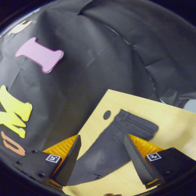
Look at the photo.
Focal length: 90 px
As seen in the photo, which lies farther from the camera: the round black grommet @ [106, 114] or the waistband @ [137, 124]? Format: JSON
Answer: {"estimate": "round black grommet"}
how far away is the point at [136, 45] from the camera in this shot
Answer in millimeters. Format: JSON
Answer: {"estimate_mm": 539}
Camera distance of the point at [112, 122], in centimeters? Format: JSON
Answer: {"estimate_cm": 35.8}
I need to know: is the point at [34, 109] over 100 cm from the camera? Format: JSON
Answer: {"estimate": false}
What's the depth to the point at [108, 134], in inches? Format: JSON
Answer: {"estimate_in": 13.2}
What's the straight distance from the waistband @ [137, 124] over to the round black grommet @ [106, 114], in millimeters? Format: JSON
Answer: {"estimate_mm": 212}
